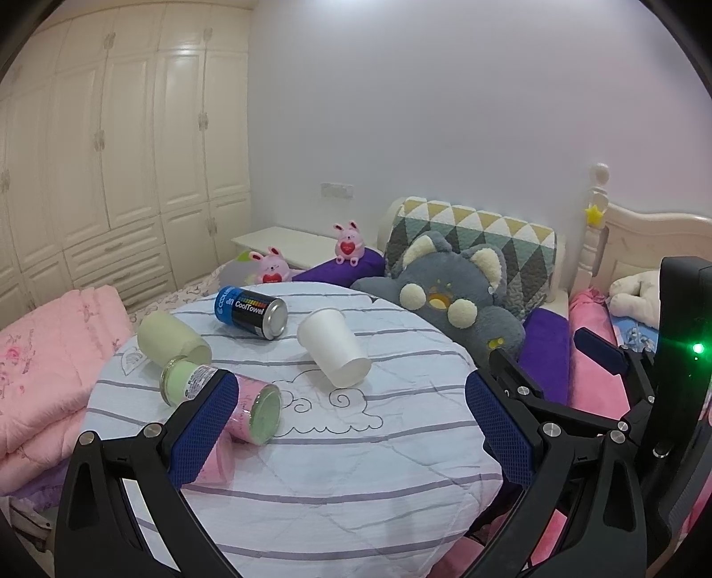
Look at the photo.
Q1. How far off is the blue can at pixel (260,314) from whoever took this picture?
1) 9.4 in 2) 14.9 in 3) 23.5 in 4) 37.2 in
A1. 2

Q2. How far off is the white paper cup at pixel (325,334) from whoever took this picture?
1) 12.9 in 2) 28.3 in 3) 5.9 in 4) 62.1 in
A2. 1

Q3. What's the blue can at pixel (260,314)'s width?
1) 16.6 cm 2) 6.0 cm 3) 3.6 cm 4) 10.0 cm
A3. 2

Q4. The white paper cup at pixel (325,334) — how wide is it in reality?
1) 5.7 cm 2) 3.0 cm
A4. 1

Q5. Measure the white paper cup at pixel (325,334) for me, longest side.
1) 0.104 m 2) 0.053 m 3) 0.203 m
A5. 1

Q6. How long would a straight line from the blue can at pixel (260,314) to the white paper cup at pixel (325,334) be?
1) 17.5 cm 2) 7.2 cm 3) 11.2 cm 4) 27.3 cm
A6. 3

